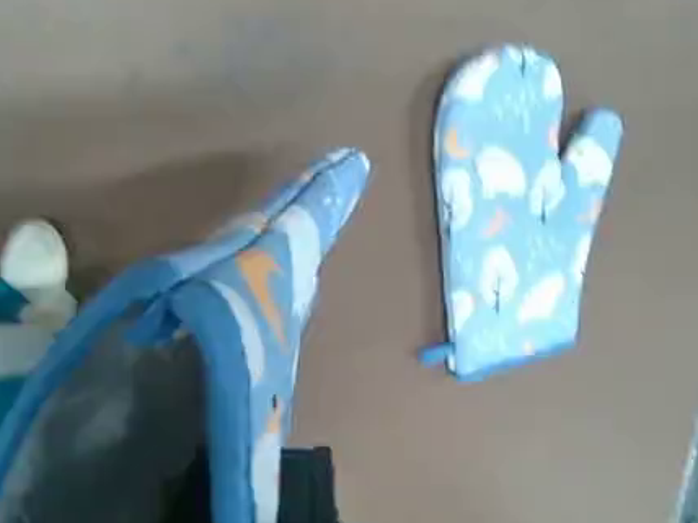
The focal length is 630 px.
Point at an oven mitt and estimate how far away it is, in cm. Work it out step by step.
Location: (519, 204)
Opposite edges: (471, 379), (544, 56)
Span in the image = √((544 − 471)² + (379 − 56)²) = 331 px
Physical span ≈ 25.8 cm
Depth = focal length × physical span ÷ span in the image = 630 × 25.8 ÷ 331 = 49.1 cm
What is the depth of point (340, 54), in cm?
41.3
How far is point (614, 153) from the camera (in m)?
0.506
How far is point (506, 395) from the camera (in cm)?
57.8
